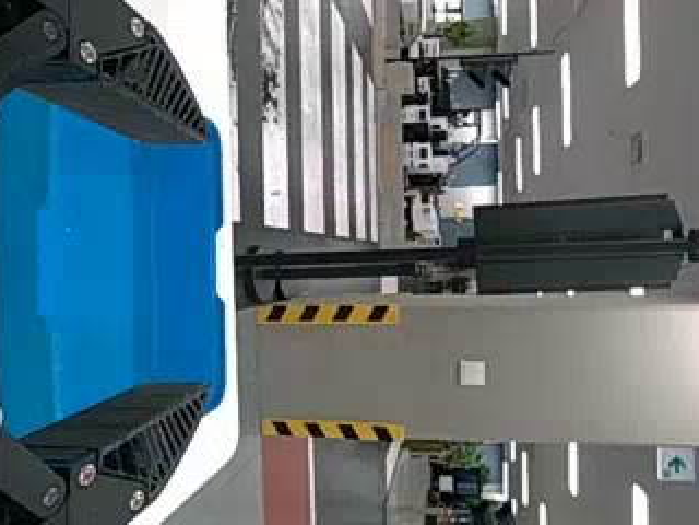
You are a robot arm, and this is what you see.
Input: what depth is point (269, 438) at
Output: 106.4 in
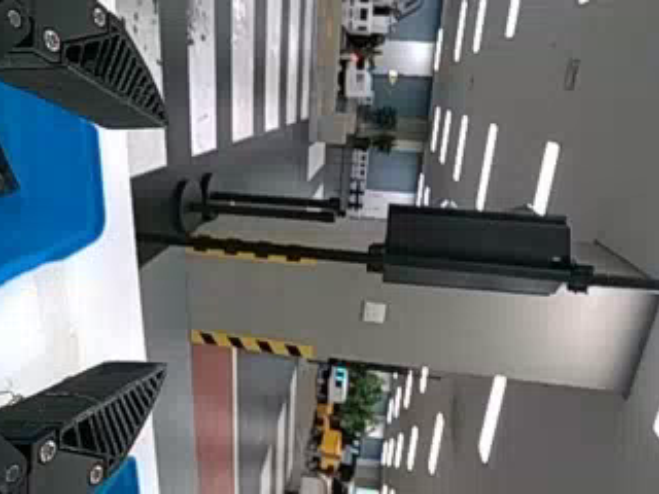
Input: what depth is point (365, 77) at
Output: 364.6 in
